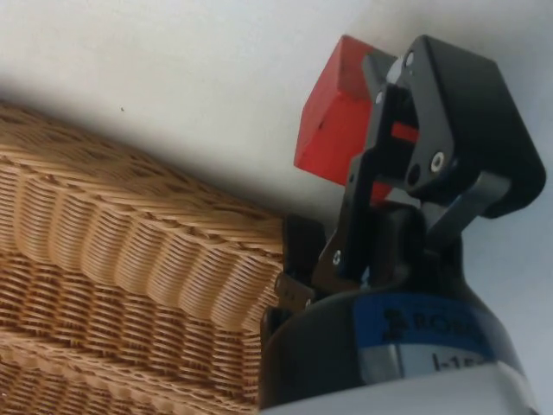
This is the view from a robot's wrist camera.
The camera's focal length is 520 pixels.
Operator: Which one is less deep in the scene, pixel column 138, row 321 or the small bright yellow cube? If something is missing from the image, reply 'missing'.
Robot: missing
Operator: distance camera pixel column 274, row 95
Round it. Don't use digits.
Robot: twenty-eight centimetres
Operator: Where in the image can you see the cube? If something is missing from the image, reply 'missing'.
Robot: column 340, row 130
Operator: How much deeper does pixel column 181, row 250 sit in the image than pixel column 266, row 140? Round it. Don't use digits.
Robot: six centimetres
